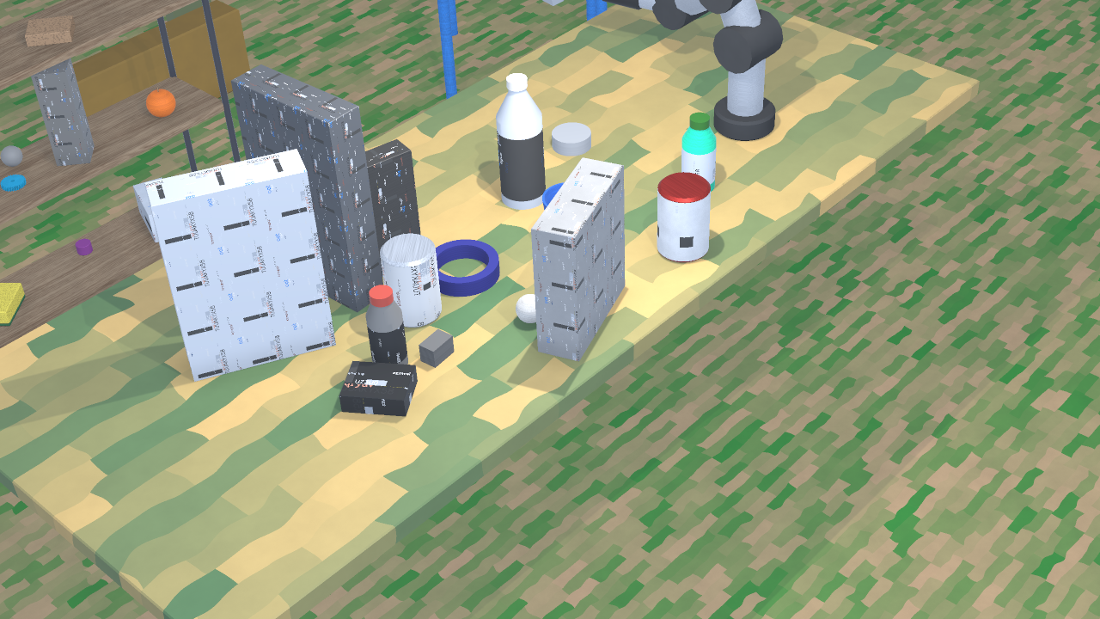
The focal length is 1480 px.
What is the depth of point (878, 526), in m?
2.565
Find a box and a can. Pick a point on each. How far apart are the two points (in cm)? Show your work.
Box: at (330, 168), depth: about 190.7 cm
Can: at (683, 217), depth: about 205.5 cm
Offset across the image: about 47.1 cm
Depth offset = 205.5 - 190.7 = 14.8 cm
Straight-line distance = sqrt(offset across the image^2 + depth offset^2) = sqrt(47.1^2 + 14.8^2) = 49.4 cm
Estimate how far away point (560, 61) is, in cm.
257.9
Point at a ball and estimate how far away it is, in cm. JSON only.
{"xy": [527, 309], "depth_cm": 198.8}
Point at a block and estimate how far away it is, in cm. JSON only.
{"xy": [436, 348], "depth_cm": 193.7}
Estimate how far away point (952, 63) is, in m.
3.805
